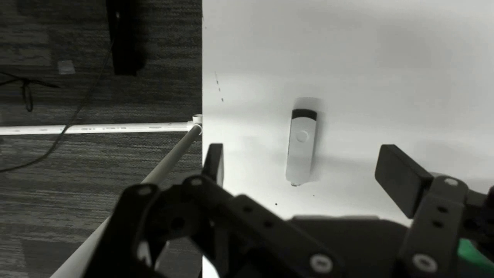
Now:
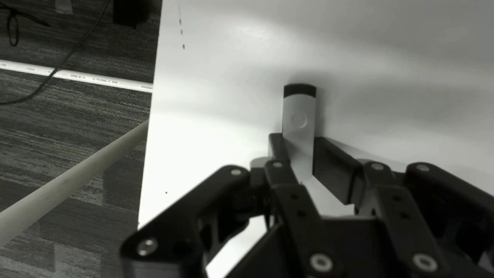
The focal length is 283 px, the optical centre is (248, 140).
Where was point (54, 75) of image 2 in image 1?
[66, 131]
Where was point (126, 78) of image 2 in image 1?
[133, 122]
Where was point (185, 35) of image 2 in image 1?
[222, 91]
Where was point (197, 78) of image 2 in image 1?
[235, 120]
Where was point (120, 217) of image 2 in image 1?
hidden
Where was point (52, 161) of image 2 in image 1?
[74, 214]
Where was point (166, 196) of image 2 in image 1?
hidden
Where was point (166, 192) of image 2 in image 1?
hidden
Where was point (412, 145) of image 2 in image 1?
[407, 140]
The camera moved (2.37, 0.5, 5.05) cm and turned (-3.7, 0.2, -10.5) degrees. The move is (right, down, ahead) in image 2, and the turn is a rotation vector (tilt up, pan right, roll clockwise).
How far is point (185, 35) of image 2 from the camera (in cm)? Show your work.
Same point in image 1: (222, 91)
Lens distortion: small
With the camera's turn undone = (222, 91) rotated by (3.7, -0.2, 10.5) degrees = (232, 68)
Disparity in x = 232 - 185 = 47 px
Pixels from centre = 232 - 248 = -16 px
Depth = (focal length · move right - pixels from centre · move ahead) / disparity = (283 · 2.37 - (-16) · 5.05) / 47 = (670.71 - (-80.8)) / 47 = 751.51 / 47 = 16.0 cm
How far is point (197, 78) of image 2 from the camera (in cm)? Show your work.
Same point in image 1: (235, 120)
Lens distortion: small
With the camera's turn undone = (235, 120) rotated by (3.7, -0.2, 10.5) degrees = (239, 99)
Disparity in x = 239 - 197 = 42 px
Pixels from centre = 239 - 248 = -9 px
Depth = (focal length · move right - pixels from centre · move ahead) / disparity = (283 · 2.37 - (-9) · 5.05) / 42 = (670.71 - (-45.45)) / 42 = 716.16 / 42 = 17.1 cm
